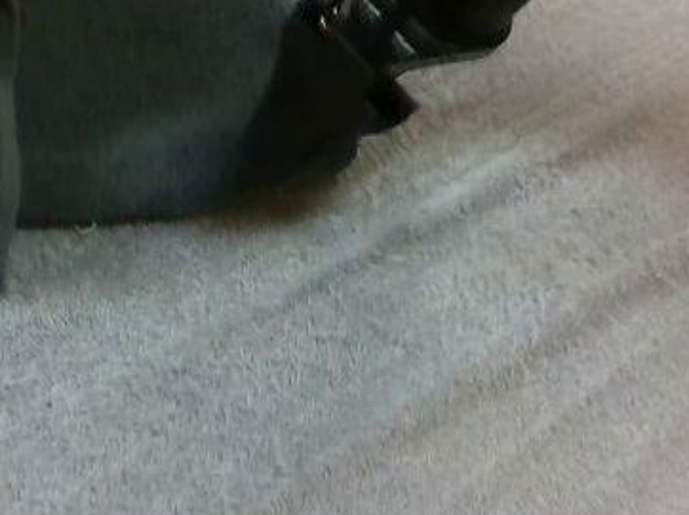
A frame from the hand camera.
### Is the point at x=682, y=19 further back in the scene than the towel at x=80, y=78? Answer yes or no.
Yes

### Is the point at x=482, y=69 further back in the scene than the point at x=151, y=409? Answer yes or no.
Yes

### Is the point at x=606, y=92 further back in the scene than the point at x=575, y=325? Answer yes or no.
Yes

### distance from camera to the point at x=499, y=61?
54.2 centimetres

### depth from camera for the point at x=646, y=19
58.7 centimetres

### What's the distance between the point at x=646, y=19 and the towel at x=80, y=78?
28.8 centimetres

